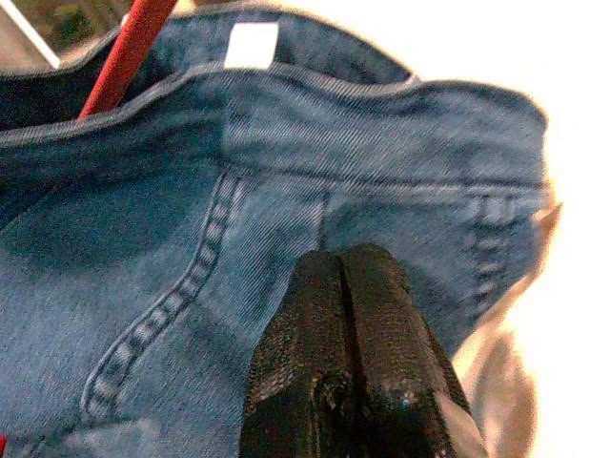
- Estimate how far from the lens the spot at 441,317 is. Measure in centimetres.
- Somewhere near 11.4 centimetres.
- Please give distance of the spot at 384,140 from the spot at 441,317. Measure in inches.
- Around 2.2 inches, point to point.
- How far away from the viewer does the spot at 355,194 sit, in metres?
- 0.118 metres or so.
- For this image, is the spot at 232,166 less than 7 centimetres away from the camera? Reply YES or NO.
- NO.
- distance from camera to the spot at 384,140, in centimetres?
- 11.5 centimetres or so.
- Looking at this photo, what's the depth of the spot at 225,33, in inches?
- Somewhere near 6.1 inches.
